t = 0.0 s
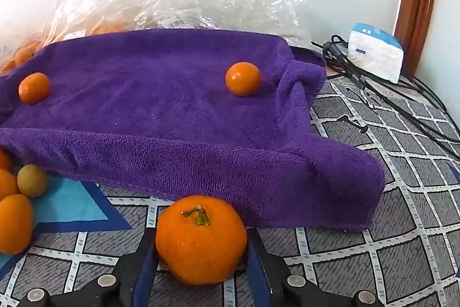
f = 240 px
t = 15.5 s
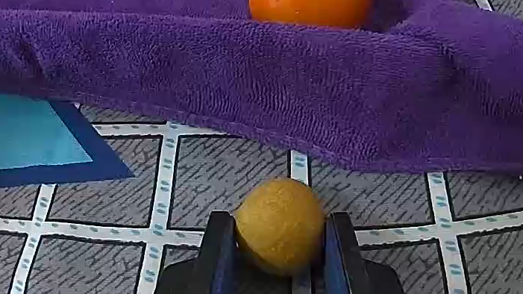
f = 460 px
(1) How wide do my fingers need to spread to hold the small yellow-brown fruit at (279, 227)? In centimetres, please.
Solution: Approximately 2.3 cm.
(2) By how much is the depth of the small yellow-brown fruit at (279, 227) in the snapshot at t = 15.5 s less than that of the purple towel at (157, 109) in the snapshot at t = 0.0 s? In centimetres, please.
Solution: 8.9 cm.
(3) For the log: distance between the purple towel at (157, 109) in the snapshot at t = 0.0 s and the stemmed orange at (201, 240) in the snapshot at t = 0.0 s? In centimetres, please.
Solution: Approximately 13.4 cm.
